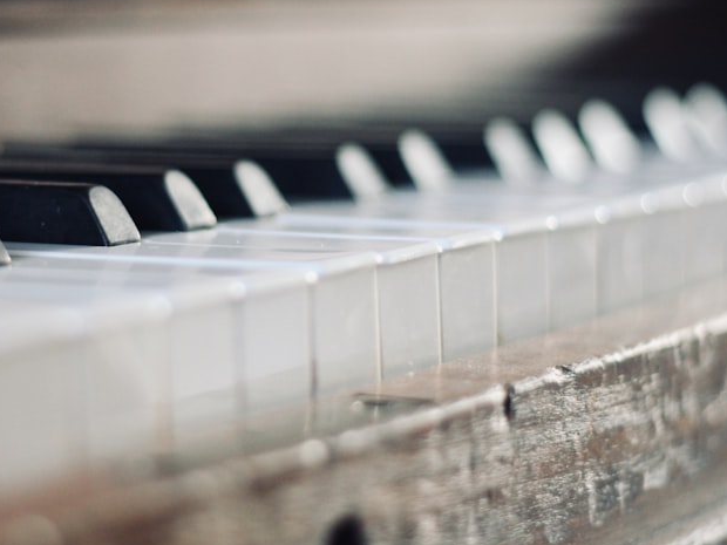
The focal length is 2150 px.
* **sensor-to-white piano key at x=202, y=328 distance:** 35.9 cm.
